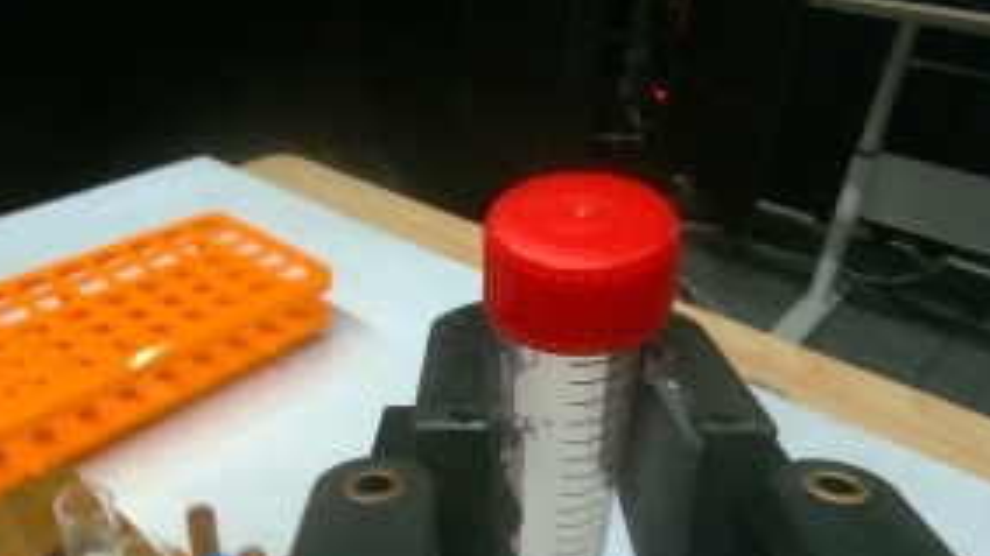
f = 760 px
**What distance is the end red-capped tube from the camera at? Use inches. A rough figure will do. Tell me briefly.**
3 inches.

